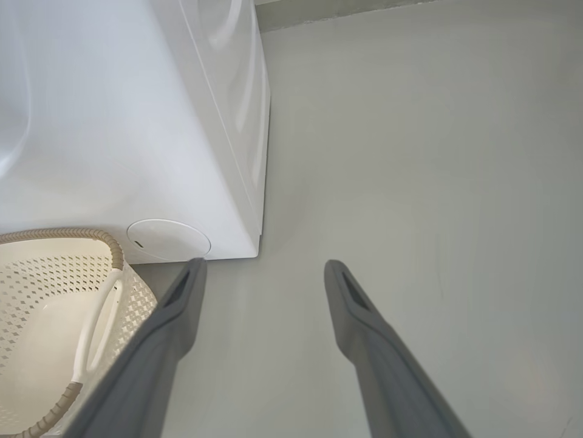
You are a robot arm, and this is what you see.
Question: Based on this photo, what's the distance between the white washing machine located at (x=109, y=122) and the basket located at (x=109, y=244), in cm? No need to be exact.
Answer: 14 centimetres

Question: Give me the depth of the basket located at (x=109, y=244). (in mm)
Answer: 299 millimetres

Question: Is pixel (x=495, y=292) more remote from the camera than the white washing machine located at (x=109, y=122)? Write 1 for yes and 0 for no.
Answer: 1

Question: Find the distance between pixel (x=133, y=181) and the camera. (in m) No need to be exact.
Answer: 0.27 metres

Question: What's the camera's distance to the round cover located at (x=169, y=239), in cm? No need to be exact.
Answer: 36 centimetres

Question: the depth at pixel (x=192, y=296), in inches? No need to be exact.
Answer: 3 inches

